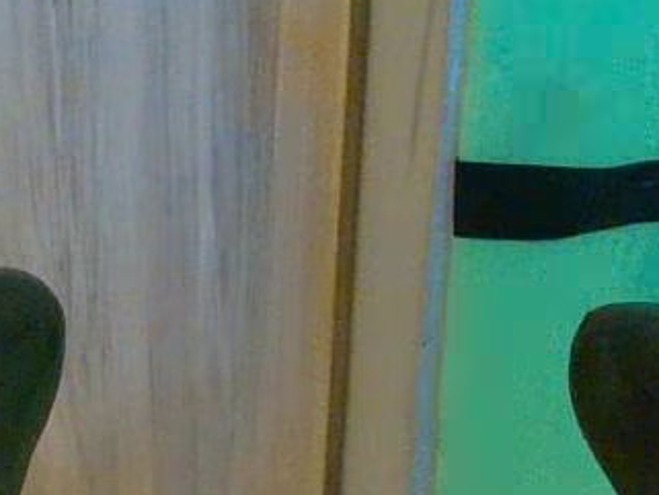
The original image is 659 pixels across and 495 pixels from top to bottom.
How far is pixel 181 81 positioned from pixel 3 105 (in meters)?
0.084

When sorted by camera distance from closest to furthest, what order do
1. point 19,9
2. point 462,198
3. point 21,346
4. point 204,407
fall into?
point 21,346 < point 462,198 < point 19,9 < point 204,407

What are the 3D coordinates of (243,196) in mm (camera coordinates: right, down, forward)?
(-42, -25, 403)

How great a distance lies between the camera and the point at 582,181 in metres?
0.200

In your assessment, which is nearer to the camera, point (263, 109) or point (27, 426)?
point (27, 426)

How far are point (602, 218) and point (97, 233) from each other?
0.270 m

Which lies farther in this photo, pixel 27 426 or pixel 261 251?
pixel 261 251

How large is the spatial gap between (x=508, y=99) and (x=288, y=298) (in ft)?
0.800

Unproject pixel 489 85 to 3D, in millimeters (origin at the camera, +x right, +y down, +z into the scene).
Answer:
(36, -37, 193)

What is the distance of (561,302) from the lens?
210mm

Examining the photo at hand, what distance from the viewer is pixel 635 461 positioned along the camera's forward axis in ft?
0.306

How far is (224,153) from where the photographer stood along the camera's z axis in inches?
15.56

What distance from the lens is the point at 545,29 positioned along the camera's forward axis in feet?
0.620

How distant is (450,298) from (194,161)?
0.216 m

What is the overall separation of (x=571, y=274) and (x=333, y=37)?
0.205 metres

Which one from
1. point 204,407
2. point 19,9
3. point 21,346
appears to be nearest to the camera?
point 21,346

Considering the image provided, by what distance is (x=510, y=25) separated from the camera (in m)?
0.189

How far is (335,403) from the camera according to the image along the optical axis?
1.447 ft

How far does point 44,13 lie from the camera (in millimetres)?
365

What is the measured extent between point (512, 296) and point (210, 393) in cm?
26.3

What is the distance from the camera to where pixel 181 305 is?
0.422m

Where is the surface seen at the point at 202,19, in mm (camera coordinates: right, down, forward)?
(-57, -102, 371)

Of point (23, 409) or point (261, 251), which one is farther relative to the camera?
point (261, 251)
